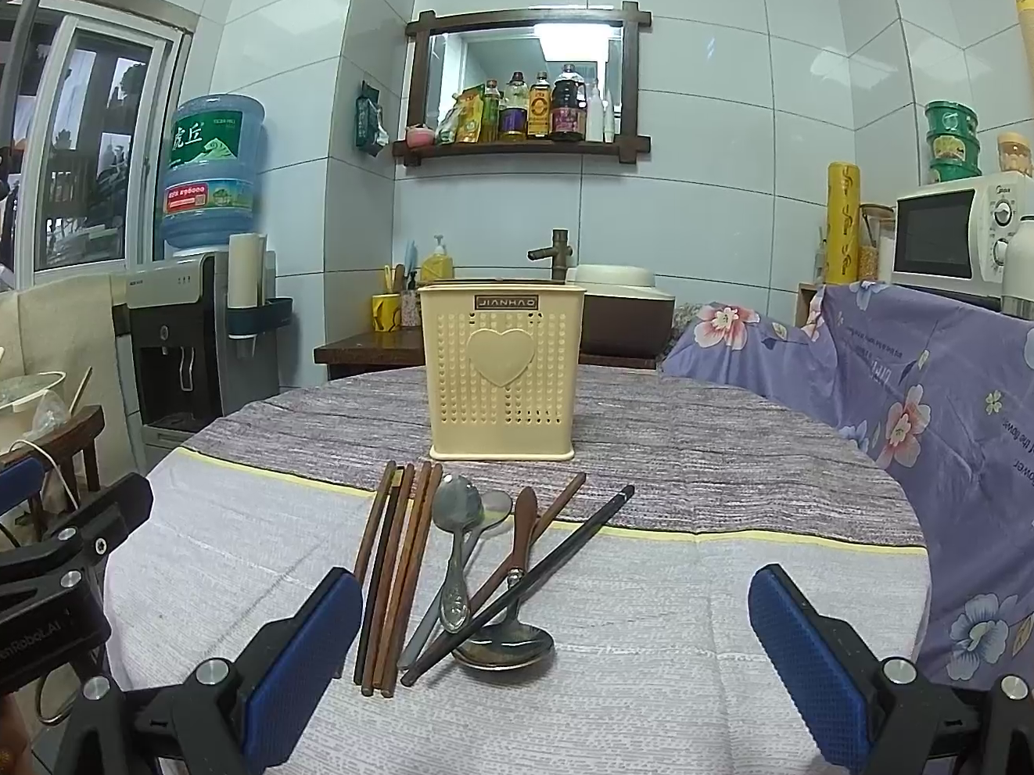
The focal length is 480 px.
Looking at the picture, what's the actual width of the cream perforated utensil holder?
Approximately 13.2 cm.

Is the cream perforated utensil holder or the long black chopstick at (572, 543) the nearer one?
The long black chopstick.

